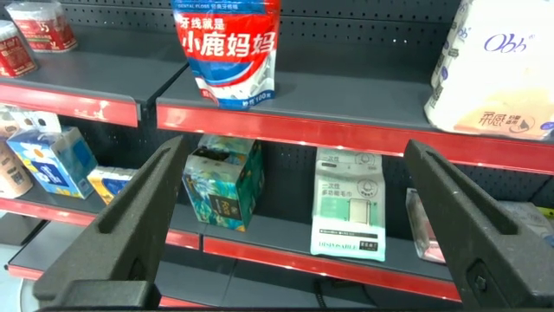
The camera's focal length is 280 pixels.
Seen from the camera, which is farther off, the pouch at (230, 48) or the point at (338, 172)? The point at (338, 172).
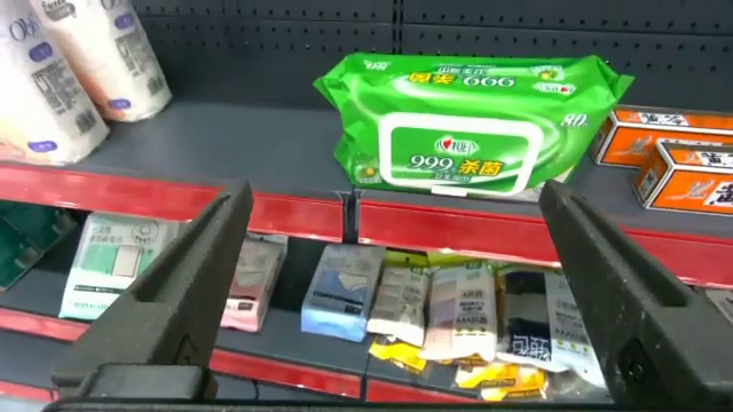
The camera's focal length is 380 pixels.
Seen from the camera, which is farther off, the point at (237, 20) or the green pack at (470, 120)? The point at (237, 20).
